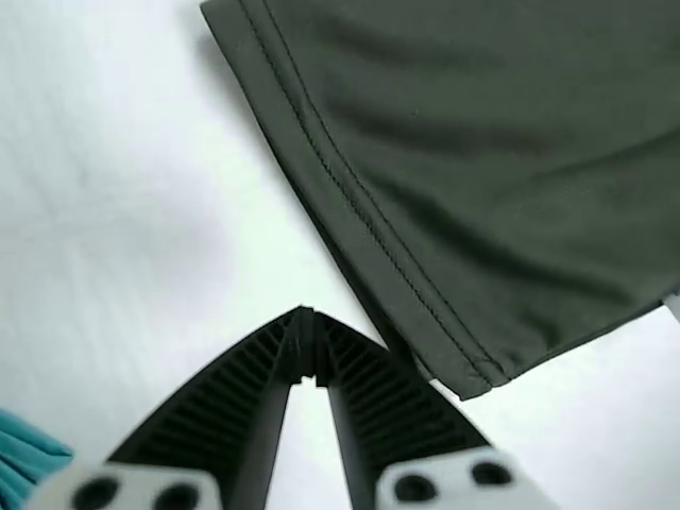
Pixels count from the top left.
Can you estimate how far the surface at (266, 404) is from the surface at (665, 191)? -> 154 millimetres
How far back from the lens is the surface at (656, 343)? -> 181 millimetres
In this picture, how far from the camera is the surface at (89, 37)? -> 166 millimetres
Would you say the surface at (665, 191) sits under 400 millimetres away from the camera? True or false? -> true
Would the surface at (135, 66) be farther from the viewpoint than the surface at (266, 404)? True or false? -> true
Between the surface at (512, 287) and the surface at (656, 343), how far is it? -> 61 millimetres
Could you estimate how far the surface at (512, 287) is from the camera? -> 175 millimetres
